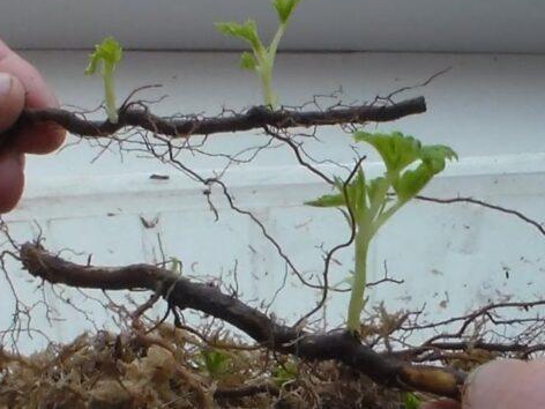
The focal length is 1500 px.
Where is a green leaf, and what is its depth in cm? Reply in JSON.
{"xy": [393, 148], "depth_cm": 37.8}
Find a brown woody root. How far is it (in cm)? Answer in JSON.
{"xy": [246, 320], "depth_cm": 40.6}
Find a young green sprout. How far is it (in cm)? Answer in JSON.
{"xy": [381, 196], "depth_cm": 39.1}
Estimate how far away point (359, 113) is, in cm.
40.8
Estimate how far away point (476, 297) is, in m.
0.522
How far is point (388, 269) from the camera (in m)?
0.536
